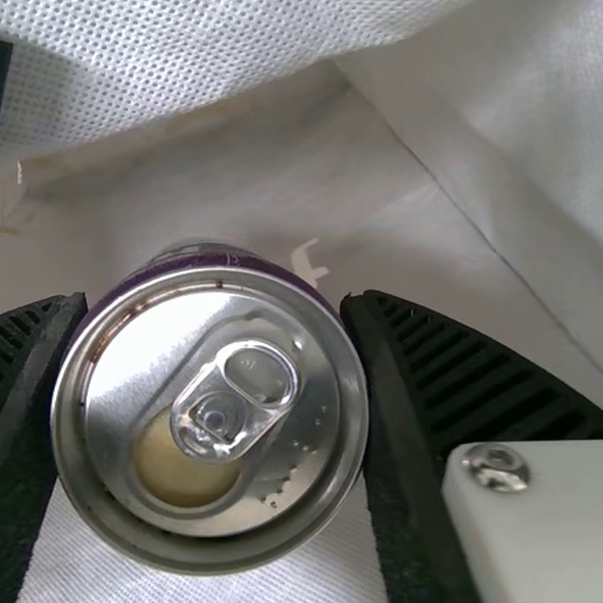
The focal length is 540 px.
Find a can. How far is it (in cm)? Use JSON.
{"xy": [210, 400], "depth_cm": 9.3}
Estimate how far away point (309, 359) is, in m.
0.096
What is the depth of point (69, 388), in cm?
9.3
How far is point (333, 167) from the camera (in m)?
0.380
